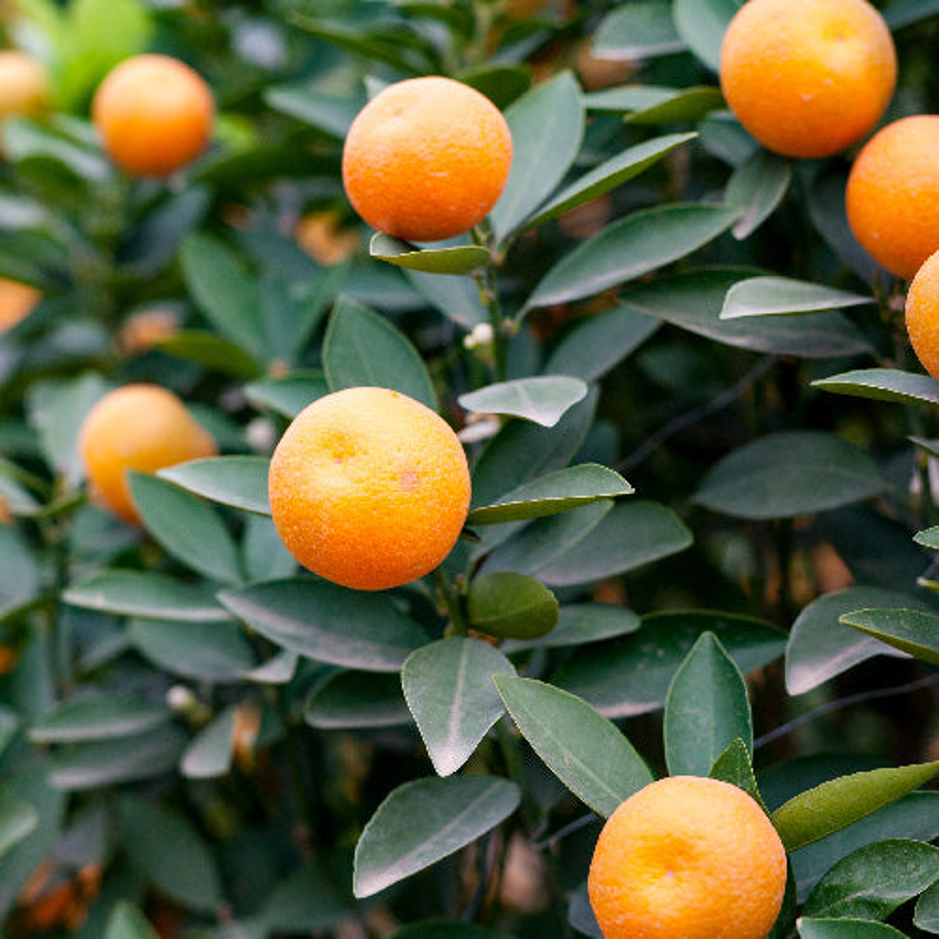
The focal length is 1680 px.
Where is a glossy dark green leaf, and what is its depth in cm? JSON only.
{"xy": [742, 333], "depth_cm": 45.2}
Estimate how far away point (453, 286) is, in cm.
48.5
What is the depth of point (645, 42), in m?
0.511
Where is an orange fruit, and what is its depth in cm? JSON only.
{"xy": [369, 489], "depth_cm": 37.2}
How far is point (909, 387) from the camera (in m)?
0.385
